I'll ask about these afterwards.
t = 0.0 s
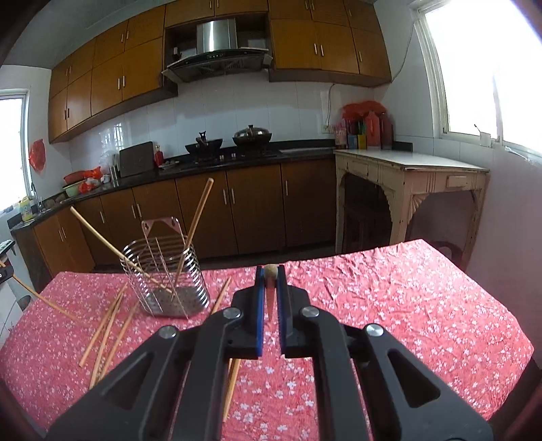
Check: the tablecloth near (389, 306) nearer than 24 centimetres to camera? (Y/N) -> N
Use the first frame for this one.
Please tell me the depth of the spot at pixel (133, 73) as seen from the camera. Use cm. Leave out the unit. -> 112
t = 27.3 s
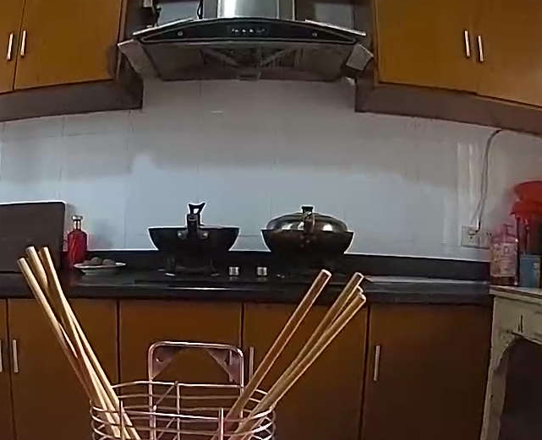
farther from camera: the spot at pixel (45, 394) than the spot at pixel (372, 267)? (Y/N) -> N
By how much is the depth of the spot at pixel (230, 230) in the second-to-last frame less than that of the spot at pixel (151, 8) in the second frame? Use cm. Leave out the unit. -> 53
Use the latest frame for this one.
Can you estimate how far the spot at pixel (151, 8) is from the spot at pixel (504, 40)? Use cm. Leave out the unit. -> 141
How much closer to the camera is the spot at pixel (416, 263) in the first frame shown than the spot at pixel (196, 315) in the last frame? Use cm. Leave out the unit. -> 108
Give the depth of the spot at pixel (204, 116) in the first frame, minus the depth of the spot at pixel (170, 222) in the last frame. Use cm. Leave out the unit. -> -38
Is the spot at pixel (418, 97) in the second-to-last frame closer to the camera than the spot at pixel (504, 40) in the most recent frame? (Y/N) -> Y
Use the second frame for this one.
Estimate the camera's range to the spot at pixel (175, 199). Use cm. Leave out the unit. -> 208
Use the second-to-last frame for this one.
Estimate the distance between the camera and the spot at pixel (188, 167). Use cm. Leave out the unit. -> 142
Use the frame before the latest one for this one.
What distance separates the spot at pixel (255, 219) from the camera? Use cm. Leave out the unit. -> 151
